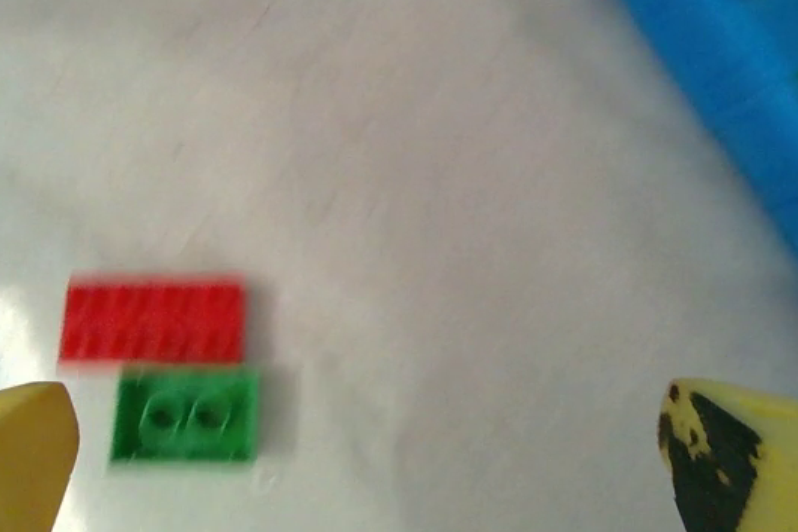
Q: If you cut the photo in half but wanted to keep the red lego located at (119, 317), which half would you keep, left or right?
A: Left.
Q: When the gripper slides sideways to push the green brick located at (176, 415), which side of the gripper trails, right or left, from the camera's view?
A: Right.
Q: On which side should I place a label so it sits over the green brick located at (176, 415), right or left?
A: Left.
